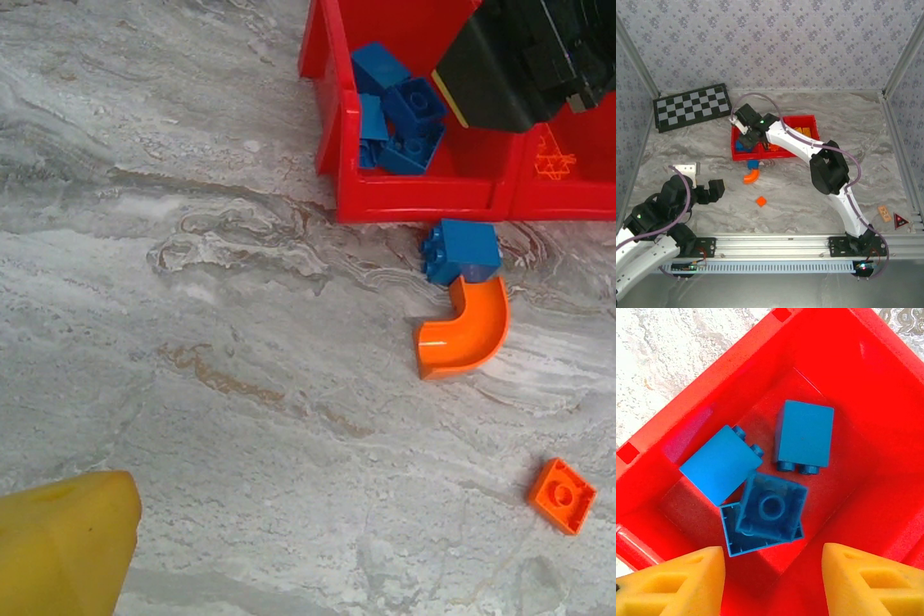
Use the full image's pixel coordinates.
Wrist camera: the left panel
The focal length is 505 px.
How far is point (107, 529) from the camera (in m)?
0.08
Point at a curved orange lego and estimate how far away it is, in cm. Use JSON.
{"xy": [461, 330], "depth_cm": 31.5}
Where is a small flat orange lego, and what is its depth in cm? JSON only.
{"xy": [560, 494], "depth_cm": 29.8}
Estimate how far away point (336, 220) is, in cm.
33.6
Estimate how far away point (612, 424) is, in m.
0.34
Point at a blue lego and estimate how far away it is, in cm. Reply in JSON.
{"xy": [461, 249], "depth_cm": 31.8}
